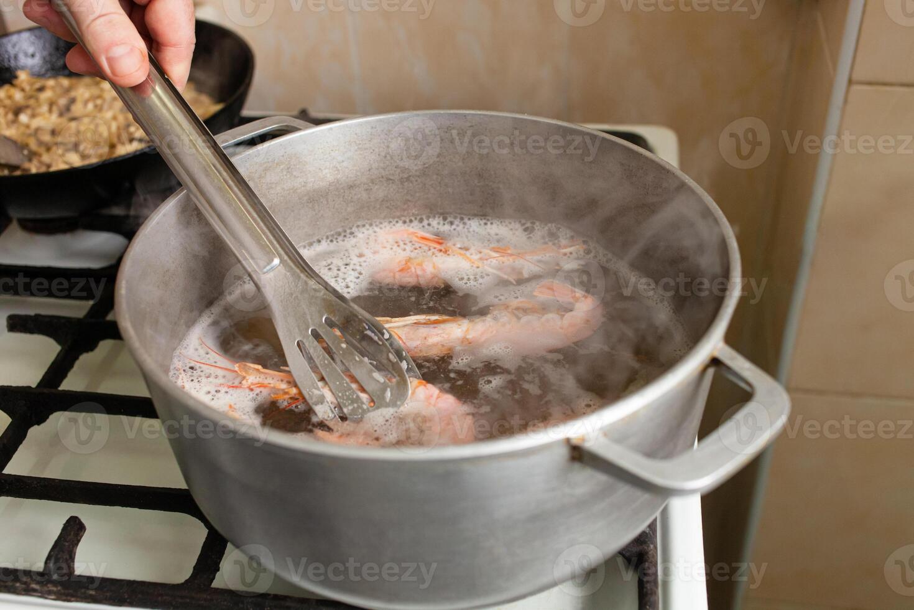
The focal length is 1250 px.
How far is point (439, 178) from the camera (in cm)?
85.3
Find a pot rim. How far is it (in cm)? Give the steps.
Position in the image: (470, 448)
Edge pixels: (137, 361), (727, 325)
Apparent size = √((727 − 137)² + (361 − 325)²) = 591 px
Physical size ≈ 26.2 cm
Distance from the camera = focal length × physical size / apparent size = 1250 × 26.2 / 591 = 55.4 cm
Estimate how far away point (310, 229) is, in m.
0.861
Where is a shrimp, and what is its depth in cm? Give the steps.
Position in the image: (377, 425)
Edge pixels: (184, 356), (472, 434)
Apparent size = √((472 − 184)² + (434 − 356)²) = 298 px
Physical size ≈ 16.4 cm
Distance from the camera = focal length × physical size / apparent size = 1250 × 16.4 / 298 = 68.8 cm
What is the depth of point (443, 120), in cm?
80.5
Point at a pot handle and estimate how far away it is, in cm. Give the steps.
Position in the image: (710, 447)
Edge pixels: (606, 473), (789, 398)
Apparent size = √((789 − 606)² + (473 − 398)²) = 198 px
Physical size ≈ 8.8 cm
Distance from the camera = focal length × physical size / apparent size = 1250 × 8.8 / 198 = 55.6 cm
